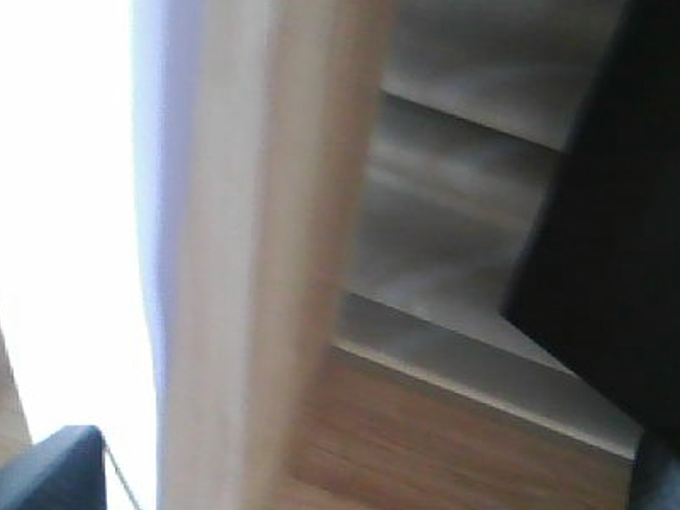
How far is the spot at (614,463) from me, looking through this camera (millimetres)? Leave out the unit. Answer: 634
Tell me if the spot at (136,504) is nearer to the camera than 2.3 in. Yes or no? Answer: No
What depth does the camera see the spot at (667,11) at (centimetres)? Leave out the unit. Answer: 41.1
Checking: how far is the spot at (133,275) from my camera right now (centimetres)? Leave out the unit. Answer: 11.9
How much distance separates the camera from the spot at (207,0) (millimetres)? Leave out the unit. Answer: 124
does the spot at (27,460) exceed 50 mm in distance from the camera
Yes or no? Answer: Yes
